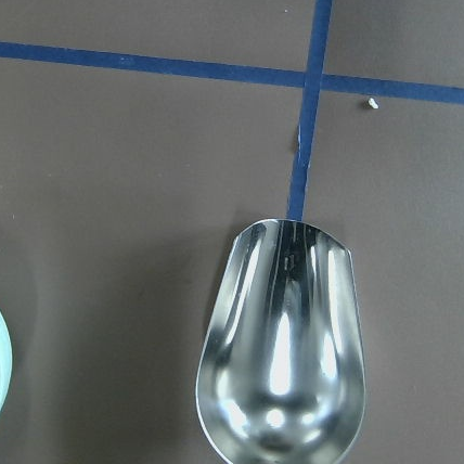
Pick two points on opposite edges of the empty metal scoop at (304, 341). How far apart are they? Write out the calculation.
True size ~ 9.4 cm
Opposite edges: (205, 341), (361, 341)
Apparent size = 361 - 205 = 156 px
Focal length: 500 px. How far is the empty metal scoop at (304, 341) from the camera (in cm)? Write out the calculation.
Distance from the camera = focal length * true size / apparent size = 500 * 9.4 / 156 = 30.1 cm
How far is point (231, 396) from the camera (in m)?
0.300
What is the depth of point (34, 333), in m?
0.343
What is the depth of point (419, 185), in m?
0.313
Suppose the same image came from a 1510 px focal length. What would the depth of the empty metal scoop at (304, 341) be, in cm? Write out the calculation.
Distance from the camera = focal length * true size / apparent size = 1510 * 9.4 / 156 = 91.0 cm
